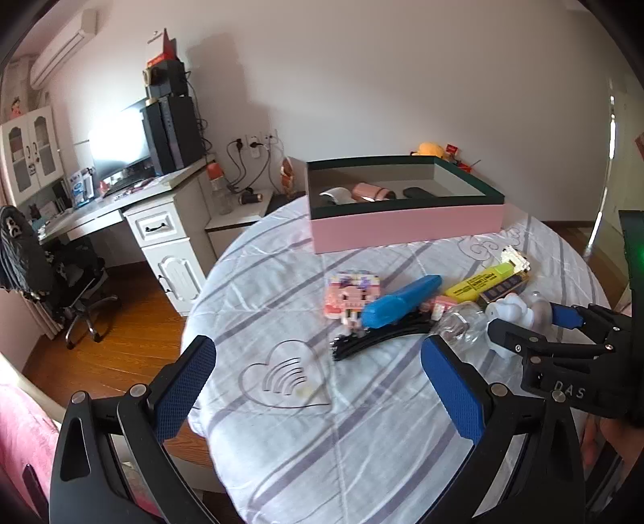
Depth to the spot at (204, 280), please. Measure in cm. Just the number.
107.1
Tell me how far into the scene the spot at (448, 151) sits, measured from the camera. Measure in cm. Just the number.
120.8
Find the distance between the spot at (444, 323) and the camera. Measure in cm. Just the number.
17.3
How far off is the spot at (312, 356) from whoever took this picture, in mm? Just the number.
181
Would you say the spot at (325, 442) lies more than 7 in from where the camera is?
Nope.
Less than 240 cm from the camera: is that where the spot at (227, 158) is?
Yep.
